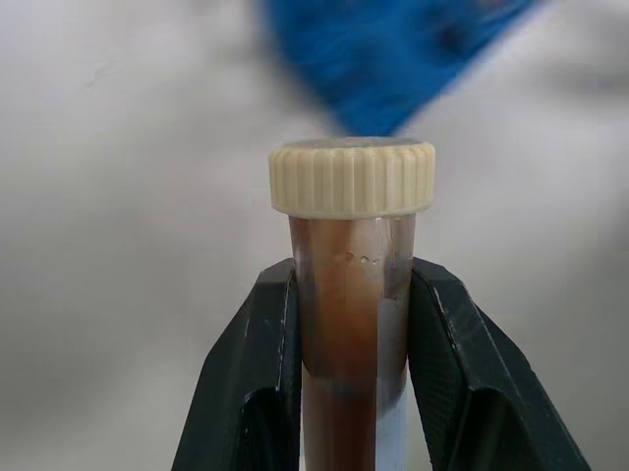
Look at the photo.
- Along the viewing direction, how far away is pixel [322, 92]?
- Looks like 0.180m.
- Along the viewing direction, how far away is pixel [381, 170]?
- Looks like 0.070m.
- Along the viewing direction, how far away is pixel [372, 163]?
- Looks like 0.070m.
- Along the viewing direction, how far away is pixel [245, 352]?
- Looks like 0.064m.
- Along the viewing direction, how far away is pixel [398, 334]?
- Looks like 0.081m.
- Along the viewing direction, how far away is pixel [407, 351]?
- Looks like 0.085m.
